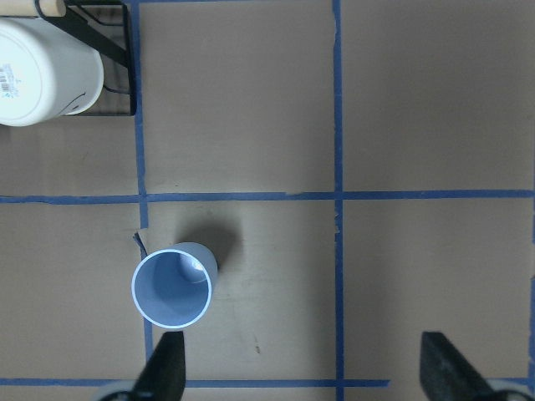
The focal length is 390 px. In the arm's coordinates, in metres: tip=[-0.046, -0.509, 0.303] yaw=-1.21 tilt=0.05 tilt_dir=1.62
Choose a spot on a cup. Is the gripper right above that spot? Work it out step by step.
Cup: pixel (173, 281)
Spot straight below the gripper: (291, 227)
Error right in the picture ≈ -0.136 m
Error up in the picture ≈ -0.061 m
Picture right, in the arm's axes = (cos(yaw), sin(yaw)) = (cos(-1.21), sin(-1.21)) = (0.353, -0.936)
Picture up, in the arm's axes = (-sin(yaw), cos(yaw)) = (0.936, 0.353)
Move = error right × picture right + error up × picture up = -0.136 × (0.353, -0.936) + (-0.061) × (0.936, 0.353) = (-0.105, 0.106) m
Target = tip + move = (-0.046, -0.509) + (-0.105, 0.106) = (-0.151, -0.403) m
Distance to move = √((-0.105)² + 0.106²) = 0.149 m
Lined up (within 0.02 m)? 0.149 ≥ 0.02, so no
